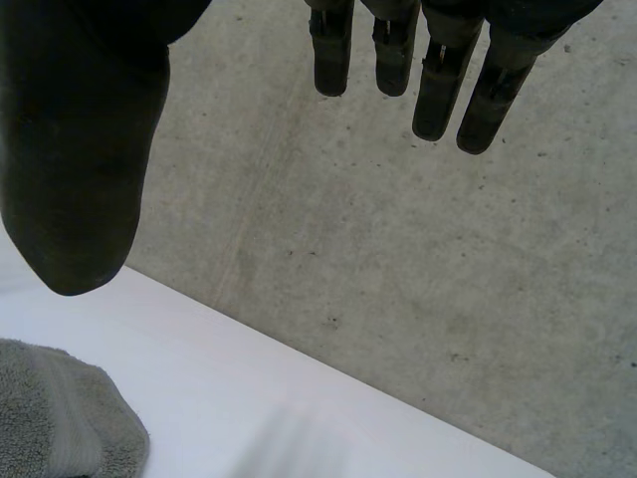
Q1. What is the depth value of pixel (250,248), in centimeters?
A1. It's about 69.0 cm away.

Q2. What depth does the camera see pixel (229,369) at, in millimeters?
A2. I'd say 543 mm.

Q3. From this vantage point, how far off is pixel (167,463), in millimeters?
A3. Its depth is about 371 mm.

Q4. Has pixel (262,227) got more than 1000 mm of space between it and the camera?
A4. no

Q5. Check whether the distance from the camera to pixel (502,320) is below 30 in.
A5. yes

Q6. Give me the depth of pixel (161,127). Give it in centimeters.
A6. Maybe 71.1 cm.

